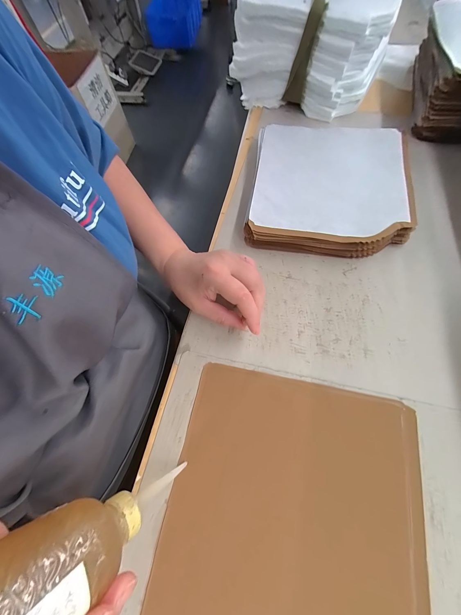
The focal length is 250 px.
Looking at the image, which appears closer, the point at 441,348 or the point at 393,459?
the point at 393,459

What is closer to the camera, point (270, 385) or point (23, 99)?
point (23, 99)

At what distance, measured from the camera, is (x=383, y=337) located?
295mm

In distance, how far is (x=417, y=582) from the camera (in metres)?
0.206

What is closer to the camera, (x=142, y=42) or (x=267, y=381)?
(x=267, y=381)

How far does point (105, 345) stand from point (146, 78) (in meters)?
2.490

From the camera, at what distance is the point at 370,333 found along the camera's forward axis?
298mm

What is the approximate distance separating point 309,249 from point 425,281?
0.488ft

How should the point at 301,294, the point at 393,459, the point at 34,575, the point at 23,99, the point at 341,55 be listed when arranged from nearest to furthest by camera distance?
1. the point at 34,575
2. the point at 23,99
3. the point at 393,459
4. the point at 301,294
5. the point at 341,55

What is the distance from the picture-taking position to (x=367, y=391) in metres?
0.271

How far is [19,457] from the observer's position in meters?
0.157

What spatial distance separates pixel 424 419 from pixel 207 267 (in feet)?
0.889

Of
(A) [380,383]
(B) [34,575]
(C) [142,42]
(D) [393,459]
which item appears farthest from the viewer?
(C) [142,42]

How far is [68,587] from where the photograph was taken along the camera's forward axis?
0.430 ft

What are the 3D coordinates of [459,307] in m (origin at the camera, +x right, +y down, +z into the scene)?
(0.272, 0.000, 0.302)

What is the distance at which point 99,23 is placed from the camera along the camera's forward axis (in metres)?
1.711

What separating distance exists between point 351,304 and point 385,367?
0.082 m

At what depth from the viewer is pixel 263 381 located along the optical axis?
27.7 cm

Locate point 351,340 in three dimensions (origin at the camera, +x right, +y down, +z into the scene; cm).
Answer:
(14.0, 3.8, 29.6)

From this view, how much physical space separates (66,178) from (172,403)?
22.2 centimetres

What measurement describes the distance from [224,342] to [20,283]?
0.199m

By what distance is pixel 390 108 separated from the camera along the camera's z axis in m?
0.547

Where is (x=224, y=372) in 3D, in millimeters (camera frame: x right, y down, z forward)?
(-7, 72, 283)
